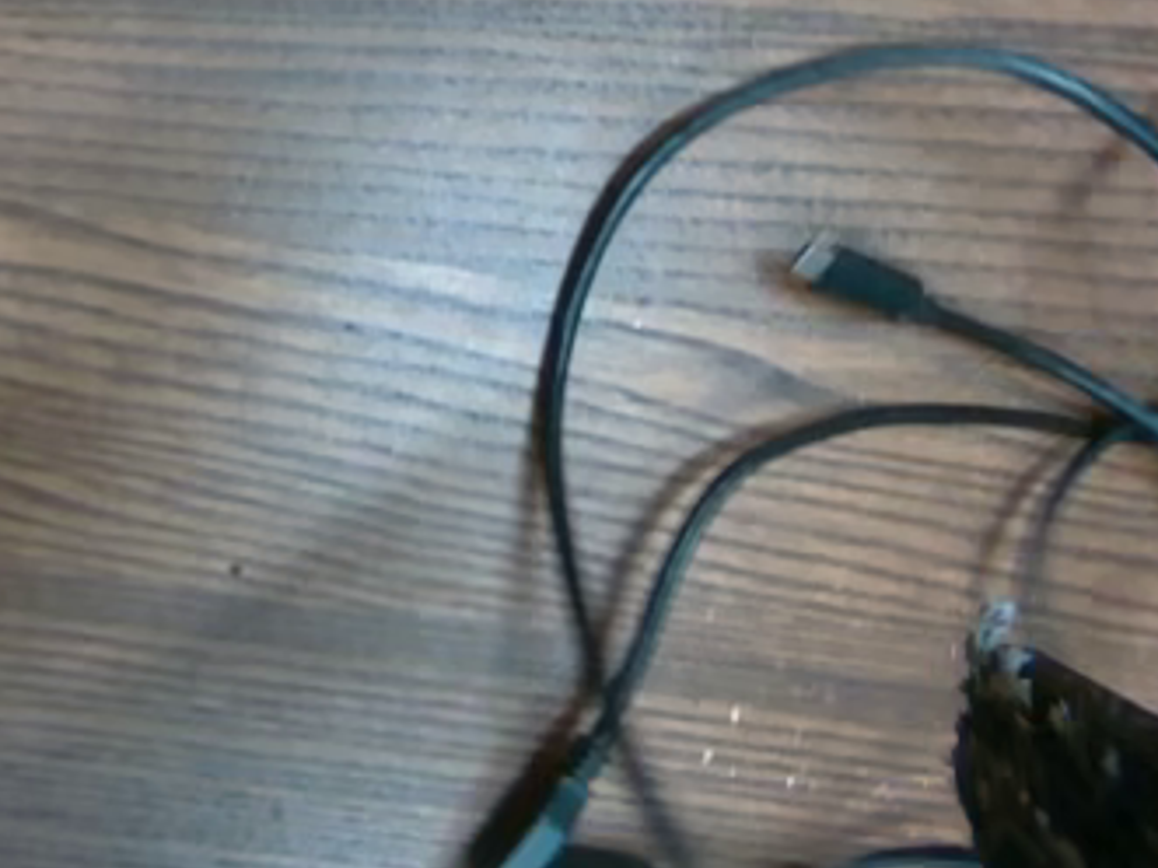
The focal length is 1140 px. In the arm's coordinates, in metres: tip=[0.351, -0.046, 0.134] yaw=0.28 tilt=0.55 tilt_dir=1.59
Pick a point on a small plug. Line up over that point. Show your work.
Small plug: at (844, 271)
Spot straight below the gripper: (309, 500)
Gap right in the picture ≈ 0.118 m
Gap up in the picture ≈ 0.050 m
Picture right, in the arm's axes = (cos(yaw), sin(yaw)) = (cos(0.28), sin(0.28)) = (0.961, 0.276)
Picture up, in the arm's axes = (-sin(yaw), cos(yaw)) = (-0.276, 0.961)
Move = gap right * picture right + gap up * picture up = 0.118 * (0.961, 0.276) + 0.050 * (-0.276, 0.961) = (0.100, 0.081) m
New position = tip + move = (0.351, -0.046) + (0.100, 0.081) = (0.451, 0.035) m
Distance to move = sqrt(0.100^2 + 0.081^2) = 0.129 m
Lined up to begin with (within 0.02 m)? 0.129 >= 0.02, so no
